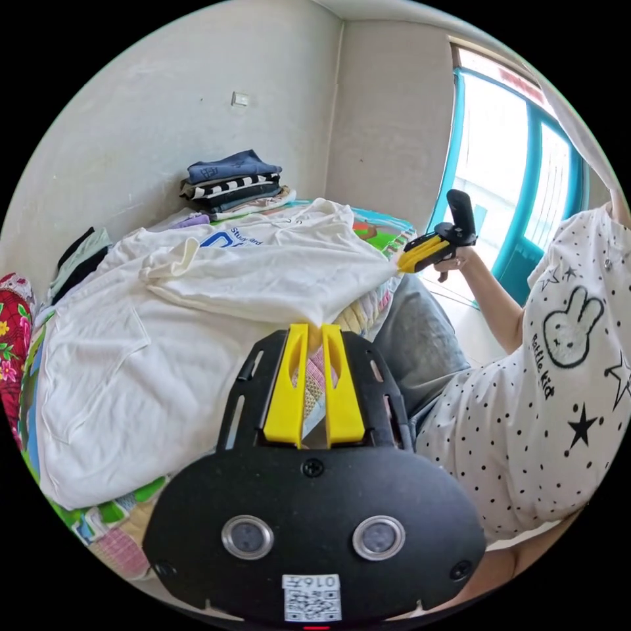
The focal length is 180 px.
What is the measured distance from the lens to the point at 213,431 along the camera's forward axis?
168 millimetres

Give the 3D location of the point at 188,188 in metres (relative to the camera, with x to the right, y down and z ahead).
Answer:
(-0.590, -0.605, 0.587)

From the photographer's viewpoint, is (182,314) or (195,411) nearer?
(195,411)

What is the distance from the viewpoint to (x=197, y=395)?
0.185m

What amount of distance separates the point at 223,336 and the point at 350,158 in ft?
7.316

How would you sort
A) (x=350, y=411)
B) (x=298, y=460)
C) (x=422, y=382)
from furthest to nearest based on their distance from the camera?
(x=422, y=382) → (x=350, y=411) → (x=298, y=460)

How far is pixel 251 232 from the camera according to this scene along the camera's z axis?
1.676 feet

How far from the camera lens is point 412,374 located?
0.498 m

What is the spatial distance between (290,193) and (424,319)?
40.58 inches

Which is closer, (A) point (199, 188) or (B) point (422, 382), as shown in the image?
(B) point (422, 382)

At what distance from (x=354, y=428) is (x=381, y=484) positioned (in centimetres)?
2.4

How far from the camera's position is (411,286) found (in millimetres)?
624

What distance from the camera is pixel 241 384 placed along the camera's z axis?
0.077 m

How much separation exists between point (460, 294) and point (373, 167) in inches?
66.78

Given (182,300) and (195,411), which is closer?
(195,411)

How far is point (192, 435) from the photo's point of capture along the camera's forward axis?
157mm

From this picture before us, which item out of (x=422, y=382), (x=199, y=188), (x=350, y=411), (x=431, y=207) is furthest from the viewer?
(x=431, y=207)

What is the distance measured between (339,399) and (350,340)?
3.9cm

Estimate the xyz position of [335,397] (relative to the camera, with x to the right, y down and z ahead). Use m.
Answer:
(0.007, 0.032, 0.074)

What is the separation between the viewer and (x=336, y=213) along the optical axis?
0.697 m

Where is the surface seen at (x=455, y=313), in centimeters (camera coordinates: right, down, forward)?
(138.7, -8.8, 157.6)

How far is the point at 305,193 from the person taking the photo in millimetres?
1672

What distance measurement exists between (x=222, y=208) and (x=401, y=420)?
40.82 inches
